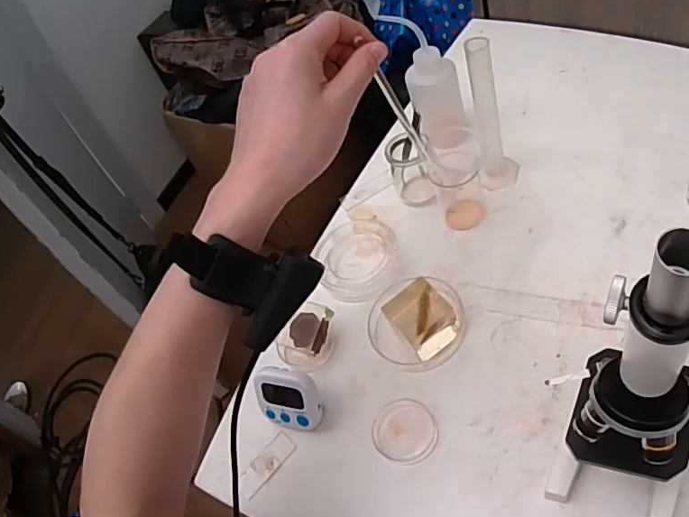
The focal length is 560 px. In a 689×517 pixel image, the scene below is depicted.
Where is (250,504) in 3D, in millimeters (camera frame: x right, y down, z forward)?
(-104, 231, 501)

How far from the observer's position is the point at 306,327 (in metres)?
0.560

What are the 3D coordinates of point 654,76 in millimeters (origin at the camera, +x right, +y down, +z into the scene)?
(414, -267, 657)

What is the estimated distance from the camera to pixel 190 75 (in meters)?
1.396

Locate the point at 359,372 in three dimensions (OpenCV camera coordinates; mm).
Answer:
(13, 112, 542)

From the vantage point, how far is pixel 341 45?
39.6cm

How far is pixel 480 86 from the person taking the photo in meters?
0.543

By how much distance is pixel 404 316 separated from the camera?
51.2 cm

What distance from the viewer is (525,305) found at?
520mm

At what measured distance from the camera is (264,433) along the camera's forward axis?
530 millimetres

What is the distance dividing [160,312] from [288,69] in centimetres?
16.9

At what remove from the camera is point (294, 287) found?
374 mm

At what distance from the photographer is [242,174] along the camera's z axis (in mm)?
344

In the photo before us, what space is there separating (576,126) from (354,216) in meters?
0.300
